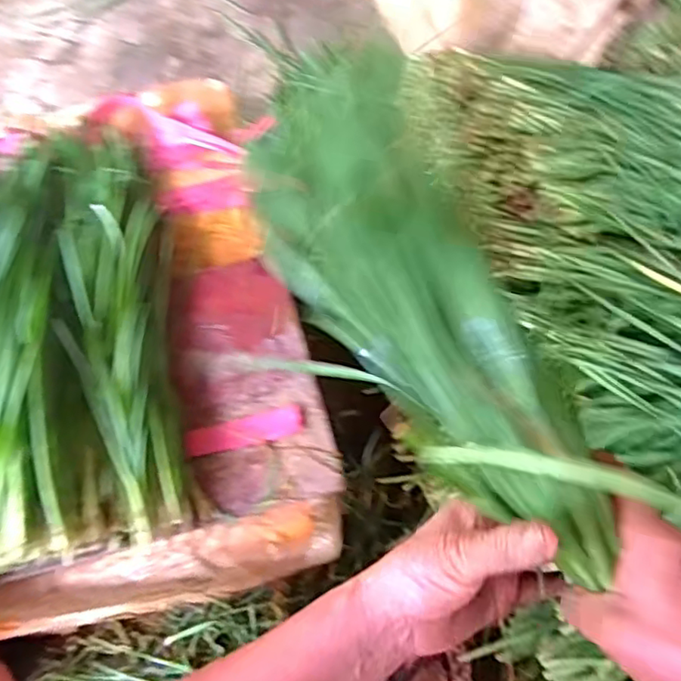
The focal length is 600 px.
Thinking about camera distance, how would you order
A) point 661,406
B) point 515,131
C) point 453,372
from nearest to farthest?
point 453,372, point 515,131, point 661,406

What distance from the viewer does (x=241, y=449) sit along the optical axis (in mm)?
540

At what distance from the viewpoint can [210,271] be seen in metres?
0.622

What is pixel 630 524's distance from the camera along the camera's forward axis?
336 millimetres

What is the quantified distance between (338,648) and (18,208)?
52.3cm

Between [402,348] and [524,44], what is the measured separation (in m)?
0.584

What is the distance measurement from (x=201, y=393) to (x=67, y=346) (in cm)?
12.7

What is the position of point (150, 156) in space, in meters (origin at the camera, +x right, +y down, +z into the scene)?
(-0.223, -0.217, 0.676)

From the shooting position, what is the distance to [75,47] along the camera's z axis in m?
1.203

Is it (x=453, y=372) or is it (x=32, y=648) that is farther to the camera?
(x=32, y=648)

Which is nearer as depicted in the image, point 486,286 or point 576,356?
point 486,286

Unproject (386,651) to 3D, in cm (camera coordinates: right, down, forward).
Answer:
(2.3, 16.3, 33.5)

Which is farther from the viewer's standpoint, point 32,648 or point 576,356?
point 32,648

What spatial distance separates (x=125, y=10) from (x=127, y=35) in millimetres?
80

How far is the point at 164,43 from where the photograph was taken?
121.2cm

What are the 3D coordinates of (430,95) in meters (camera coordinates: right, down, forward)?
(0.100, -0.277, 0.671)

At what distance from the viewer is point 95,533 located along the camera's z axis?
46.9cm

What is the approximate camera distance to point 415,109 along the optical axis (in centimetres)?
67.9

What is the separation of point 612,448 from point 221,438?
1.466 ft

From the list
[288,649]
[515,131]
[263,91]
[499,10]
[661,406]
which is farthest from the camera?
[263,91]

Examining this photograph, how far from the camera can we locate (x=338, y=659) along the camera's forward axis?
0.328 meters

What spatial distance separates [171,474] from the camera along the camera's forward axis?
0.496 meters

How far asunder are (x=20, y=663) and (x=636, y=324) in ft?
2.692
